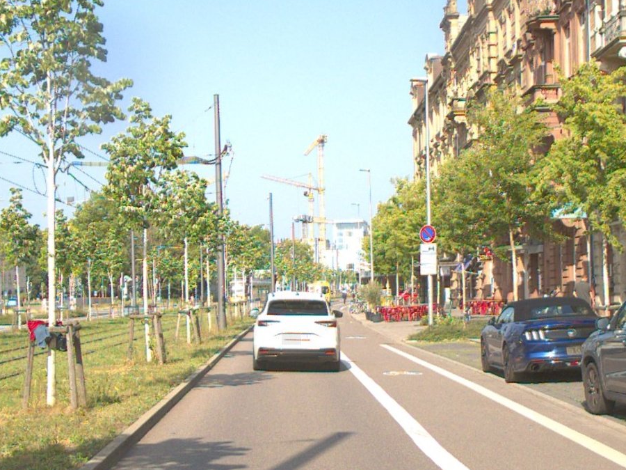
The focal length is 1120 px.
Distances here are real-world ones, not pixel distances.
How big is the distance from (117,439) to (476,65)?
60.3 m

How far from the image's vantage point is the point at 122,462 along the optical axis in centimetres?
1009

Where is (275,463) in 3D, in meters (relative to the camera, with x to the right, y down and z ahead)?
(-0.34, 1.97, 10.09)

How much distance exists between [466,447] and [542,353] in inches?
307

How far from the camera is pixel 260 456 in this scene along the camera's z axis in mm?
10565

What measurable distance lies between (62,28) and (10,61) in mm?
818

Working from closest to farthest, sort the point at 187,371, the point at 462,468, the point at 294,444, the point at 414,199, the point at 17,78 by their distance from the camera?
the point at 462,468 → the point at 294,444 → the point at 17,78 → the point at 187,371 → the point at 414,199

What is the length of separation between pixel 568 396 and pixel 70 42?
27.0 feet

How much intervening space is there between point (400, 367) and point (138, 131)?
7555 mm

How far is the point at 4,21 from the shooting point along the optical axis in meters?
14.3

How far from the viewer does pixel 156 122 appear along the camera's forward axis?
24.1m

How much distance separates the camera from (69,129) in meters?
14.9

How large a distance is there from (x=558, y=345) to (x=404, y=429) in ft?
22.5

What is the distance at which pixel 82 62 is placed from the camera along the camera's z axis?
47.7 ft

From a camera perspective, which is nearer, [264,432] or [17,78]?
[264,432]

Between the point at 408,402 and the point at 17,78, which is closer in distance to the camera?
the point at 17,78

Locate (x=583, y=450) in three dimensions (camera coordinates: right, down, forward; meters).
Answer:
(2.69, 2.05, 11.11)

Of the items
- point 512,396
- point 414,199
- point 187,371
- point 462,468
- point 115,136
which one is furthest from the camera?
point 414,199

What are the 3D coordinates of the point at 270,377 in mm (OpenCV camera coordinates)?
(-756, 2382, 19703)

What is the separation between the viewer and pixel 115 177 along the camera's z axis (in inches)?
936

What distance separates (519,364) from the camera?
1936 cm

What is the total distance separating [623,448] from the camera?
11.3 metres

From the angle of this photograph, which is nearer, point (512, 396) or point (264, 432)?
point (264, 432)
